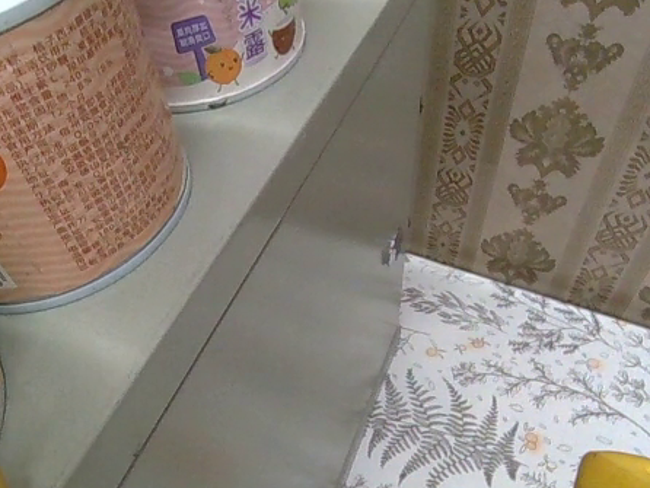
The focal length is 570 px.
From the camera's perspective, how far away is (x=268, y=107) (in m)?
0.17

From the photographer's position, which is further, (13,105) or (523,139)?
(523,139)

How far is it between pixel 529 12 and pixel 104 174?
0.37m

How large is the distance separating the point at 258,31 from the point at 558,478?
1.349 feet

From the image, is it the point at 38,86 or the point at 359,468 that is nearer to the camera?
the point at 38,86

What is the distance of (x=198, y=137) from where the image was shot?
0.541 ft

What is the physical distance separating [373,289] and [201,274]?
220mm

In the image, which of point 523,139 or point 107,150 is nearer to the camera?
point 107,150

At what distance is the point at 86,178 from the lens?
11.2cm

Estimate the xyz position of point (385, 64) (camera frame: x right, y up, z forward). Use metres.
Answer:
(0.024, 0.072, 0.233)

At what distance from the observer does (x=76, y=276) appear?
0.12m

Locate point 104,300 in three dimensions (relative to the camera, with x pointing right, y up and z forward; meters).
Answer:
(-0.051, -0.013, 0.127)

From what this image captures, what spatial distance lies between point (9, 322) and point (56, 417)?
30 millimetres

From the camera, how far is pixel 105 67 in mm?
108

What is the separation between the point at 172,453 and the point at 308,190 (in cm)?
9.0

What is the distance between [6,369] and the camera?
0.379 ft

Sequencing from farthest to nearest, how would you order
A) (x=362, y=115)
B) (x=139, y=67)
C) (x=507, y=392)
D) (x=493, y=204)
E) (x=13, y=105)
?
(x=493, y=204) → (x=507, y=392) → (x=362, y=115) → (x=139, y=67) → (x=13, y=105)

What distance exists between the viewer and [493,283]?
1.850ft

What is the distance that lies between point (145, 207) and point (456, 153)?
41.4 cm

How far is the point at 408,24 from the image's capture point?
25.4 centimetres

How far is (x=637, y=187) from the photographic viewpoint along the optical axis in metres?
0.46

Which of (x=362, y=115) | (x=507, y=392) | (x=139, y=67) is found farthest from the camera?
(x=507, y=392)

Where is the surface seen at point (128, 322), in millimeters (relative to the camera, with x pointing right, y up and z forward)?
(-43, -17, 122)
